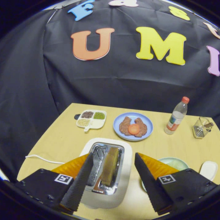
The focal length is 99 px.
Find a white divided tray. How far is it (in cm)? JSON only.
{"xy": [91, 123], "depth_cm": 49.5}
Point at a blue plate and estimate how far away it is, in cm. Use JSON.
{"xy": [145, 120], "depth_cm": 53.3}
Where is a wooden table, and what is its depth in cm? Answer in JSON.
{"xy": [61, 140], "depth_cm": 39.7}
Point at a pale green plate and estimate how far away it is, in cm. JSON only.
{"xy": [177, 161], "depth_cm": 28.3}
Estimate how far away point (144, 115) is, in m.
0.546
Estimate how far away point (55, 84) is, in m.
0.681
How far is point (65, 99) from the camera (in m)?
0.769
